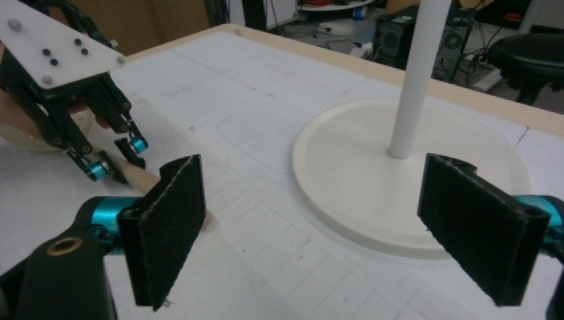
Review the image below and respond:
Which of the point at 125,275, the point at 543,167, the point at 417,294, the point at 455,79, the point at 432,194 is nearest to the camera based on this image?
the point at 432,194

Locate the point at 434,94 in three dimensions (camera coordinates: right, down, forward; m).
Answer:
(0.206, -0.088, 0.389)

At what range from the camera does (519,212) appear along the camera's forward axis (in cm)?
6.3

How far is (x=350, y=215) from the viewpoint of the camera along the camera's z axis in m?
0.226

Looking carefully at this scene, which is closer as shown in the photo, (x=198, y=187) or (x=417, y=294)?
(x=198, y=187)

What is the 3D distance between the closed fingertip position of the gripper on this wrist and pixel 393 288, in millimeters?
131

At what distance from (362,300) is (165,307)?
133 mm

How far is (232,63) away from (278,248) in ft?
1.235

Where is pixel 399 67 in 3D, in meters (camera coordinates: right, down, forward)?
(0.654, -0.510, 1.595)

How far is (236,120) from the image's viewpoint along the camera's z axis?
366 millimetres

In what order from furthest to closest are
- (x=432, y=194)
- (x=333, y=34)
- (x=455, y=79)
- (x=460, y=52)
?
(x=333, y=34) > (x=455, y=79) > (x=460, y=52) > (x=432, y=194)

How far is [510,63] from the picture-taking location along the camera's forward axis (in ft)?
2.921

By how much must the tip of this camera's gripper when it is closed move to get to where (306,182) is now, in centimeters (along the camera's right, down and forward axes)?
(1.3, 1.3, 14.5)

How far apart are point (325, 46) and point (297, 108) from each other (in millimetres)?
2097

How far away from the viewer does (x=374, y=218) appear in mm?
223

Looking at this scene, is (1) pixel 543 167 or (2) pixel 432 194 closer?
(2) pixel 432 194

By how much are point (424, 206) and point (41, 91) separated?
28.0 centimetres

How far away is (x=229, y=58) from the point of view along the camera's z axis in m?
0.526

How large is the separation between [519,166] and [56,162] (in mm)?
474

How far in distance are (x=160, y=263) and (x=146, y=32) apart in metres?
1.876

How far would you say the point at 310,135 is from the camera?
309 millimetres

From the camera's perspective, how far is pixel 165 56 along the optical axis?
1.823 feet

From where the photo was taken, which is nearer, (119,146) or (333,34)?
(119,146)

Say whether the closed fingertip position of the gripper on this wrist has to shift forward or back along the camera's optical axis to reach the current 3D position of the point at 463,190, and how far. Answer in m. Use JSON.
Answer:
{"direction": "back", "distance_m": 0.034}

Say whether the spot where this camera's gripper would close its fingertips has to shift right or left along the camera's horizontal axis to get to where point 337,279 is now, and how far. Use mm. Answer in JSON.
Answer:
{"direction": "right", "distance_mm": 30}

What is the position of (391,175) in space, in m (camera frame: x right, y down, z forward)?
(0.097, 0.014, 0.255)

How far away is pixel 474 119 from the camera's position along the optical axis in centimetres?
30.6
